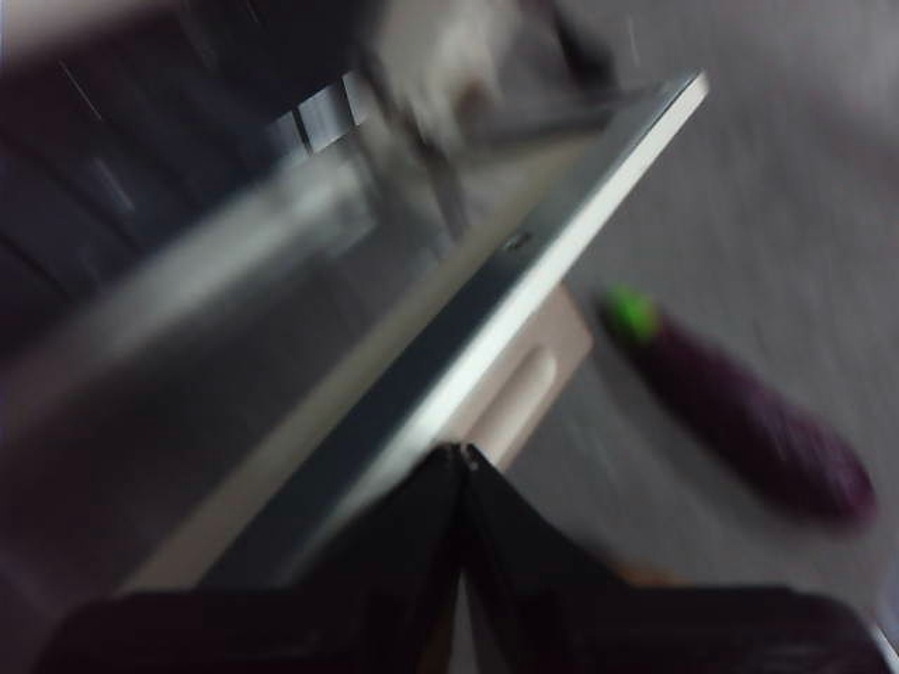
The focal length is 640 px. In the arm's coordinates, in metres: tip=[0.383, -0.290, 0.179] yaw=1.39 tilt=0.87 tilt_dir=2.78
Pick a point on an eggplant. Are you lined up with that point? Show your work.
Eggplant: at (788, 455)
Where the gripper would land, going straight down: (379, 594)
Error right in the picture ≈ 0.193 m
Error up in the picture ≈ 0.065 m
Picture right, in the arm's axes = (cos(yaw), sin(yaw)) = (cos(1.39), sin(1.39)) = (0.180, 0.984)
Picture up, in the arm's axes = (-sin(yaw), cos(yaw)) = (-0.984, 0.180)
Move = error right * picture right + error up * picture up = 0.193 * (0.180, 0.984) + 0.065 * (-0.984, 0.180) = (-0.029, 0.202) m
New position = tip + move = (0.383, -0.290) + (-0.029, 0.202) = (0.354, -0.088) m
Distance to move = sqrt((-0.029)^2 + 0.202^2) = 0.204 m
Lined up (within 0.02 m)? 0.204 >= 0.02, so no
